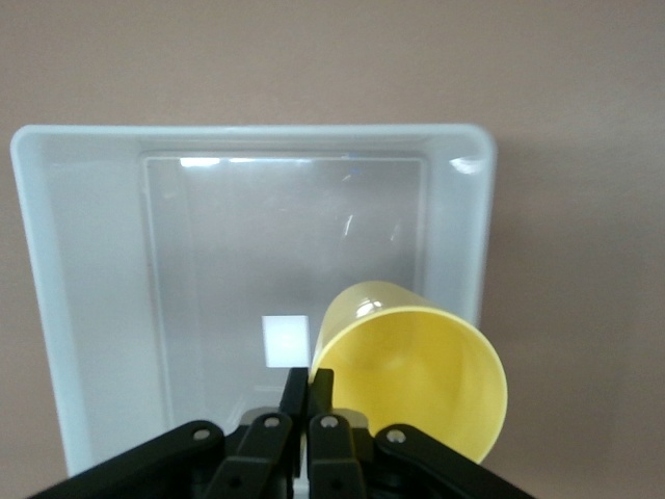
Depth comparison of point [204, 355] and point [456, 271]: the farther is point [204, 355].
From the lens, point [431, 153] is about 28.7 cm away.
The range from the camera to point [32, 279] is 32.7 cm.
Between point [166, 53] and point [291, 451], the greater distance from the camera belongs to point [166, 53].
